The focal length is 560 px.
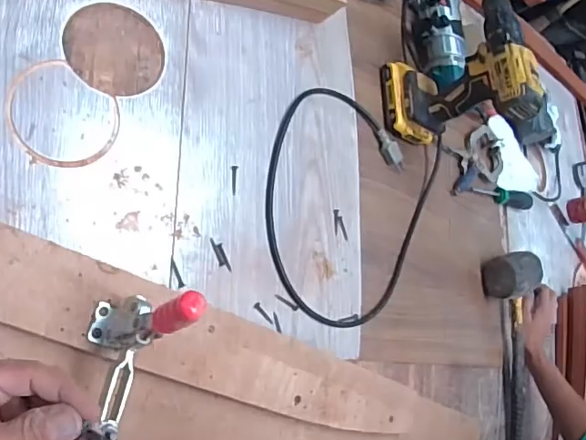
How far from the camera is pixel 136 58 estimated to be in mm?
560

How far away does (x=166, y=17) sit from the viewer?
0.59 meters

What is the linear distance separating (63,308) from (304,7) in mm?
486

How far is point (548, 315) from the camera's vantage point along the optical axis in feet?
3.21

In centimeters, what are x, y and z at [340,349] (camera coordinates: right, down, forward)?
(5.9, 15.0, 65.3)

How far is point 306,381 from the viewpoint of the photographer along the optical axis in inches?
22.14

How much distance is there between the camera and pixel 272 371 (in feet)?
1.77

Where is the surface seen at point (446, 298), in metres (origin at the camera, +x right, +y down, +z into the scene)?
(0.231, 0.107, 0.808)

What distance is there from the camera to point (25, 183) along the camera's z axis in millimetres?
457

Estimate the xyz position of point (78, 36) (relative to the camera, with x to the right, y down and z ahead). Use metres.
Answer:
(-0.206, -0.195, 0.524)

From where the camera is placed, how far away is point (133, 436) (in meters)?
0.46

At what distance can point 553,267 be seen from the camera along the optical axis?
1.11 metres

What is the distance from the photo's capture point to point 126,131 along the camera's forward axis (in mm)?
532

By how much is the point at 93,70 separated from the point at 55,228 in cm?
17.4
